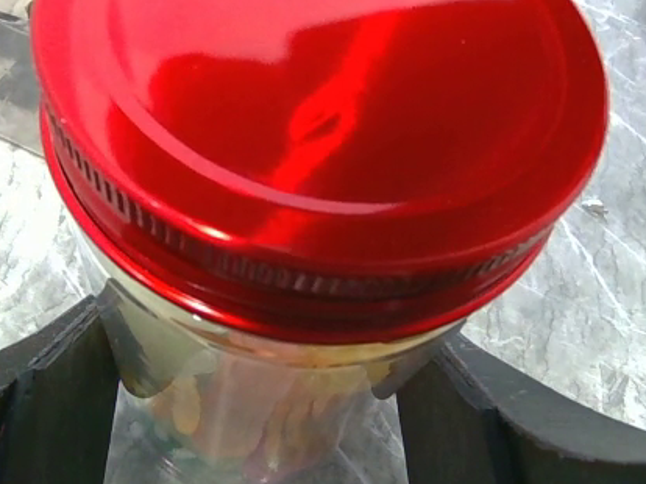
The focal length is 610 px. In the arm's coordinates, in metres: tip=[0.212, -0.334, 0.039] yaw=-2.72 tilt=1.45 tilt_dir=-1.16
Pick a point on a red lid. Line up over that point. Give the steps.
Red lid: pixel (323, 91)
Going straight down, the gripper lands at: (265, 307)
Gap right in the picture ≈ -0.004 m
Gap up in the picture ≈ -0.020 m, after correcting for the viewing angle (in raw pixels, the point is above the landing spot)
Picture right, in the arm's axes = (cos(yaw), sin(yaw)) = (cos(-2.72), sin(-2.72)) = (-0.912, -0.409)
Picture up, in the arm's axes = (-sin(yaw), cos(yaw)) = (0.409, -0.912)
Move = gap right * picture right + gap up * picture up = -0.004 * (-0.912, -0.409) + (-0.020) * (0.409, -0.912) = (-0.005, 0.020) m
Goal = tip + move = (0.212, -0.334) + (-0.005, 0.020) = (0.207, -0.314) m
Length of the move = sqrt((-0.005)^2 + 0.020^2) = 0.021 m
Lined up already (within 0.02 m)? 0.021 >= 0.02, so no
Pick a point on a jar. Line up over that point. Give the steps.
Jar: pixel (261, 403)
Going straight down, the gripper lands at: (265, 307)
Gap right in the picture ≈ -0.005 m
Gap up in the picture ≈ -0.040 m
Picture right, in the arm's axes = (cos(yaw), sin(yaw)) = (cos(-2.72), sin(-2.72)) = (-0.912, -0.409)
Picture up, in the arm's axes = (-sin(yaw), cos(yaw)) = (0.409, -0.912)
Move = gap right * picture right + gap up * picture up = -0.005 * (-0.912, -0.409) + (-0.040) * (0.409, -0.912) = (-0.012, 0.039) m
Goal = tip + move = (0.212, -0.334) + (-0.012, 0.039) = (0.200, -0.295) m
Length of the move = sqrt((-0.012)^2 + 0.039^2) = 0.041 m
Lined up already (within 0.02 m)? 0.041 >= 0.02, so no
